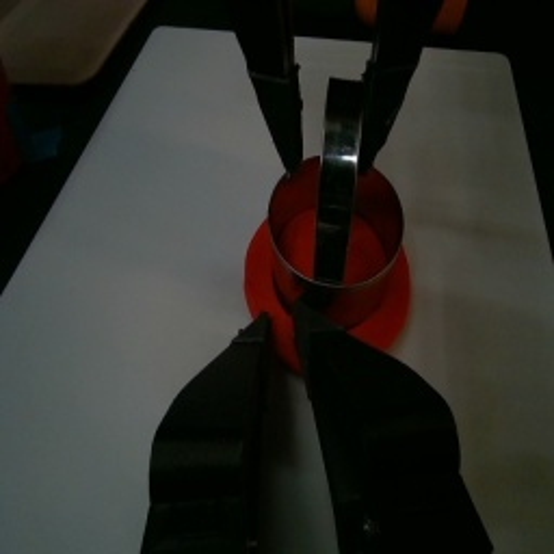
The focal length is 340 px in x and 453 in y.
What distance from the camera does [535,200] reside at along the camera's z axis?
7.01 inches

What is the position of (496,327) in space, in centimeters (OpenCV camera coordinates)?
(9.8, 1.6, 15.1)

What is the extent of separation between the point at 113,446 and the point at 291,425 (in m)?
0.07

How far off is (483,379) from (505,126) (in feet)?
0.41

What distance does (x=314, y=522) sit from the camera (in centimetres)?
12.3

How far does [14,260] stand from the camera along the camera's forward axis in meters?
0.18

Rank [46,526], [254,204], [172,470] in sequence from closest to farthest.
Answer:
[172,470]
[46,526]
[254,204]

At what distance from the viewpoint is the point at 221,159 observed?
199 mm

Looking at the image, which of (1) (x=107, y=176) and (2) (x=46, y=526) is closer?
(2) (x=46, y=526)

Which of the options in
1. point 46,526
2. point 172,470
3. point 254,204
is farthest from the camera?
point 254,204

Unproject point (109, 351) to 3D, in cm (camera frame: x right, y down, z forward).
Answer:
(-7.8, 2.4, 15.5)

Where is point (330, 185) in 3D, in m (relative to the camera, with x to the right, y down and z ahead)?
(0.017, -0.025, 0.116)

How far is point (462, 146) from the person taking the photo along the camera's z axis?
0.20m

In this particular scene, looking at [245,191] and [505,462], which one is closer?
[505,462]

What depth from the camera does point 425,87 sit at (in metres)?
0.22

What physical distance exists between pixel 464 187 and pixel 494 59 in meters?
0.10

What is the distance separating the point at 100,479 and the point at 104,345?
0.04 m

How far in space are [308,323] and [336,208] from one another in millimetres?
34

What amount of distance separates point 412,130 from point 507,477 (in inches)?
5.69

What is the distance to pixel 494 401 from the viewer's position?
0.14 metres

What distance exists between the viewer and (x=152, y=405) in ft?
0.47

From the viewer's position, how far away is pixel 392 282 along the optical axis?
5.61 inches
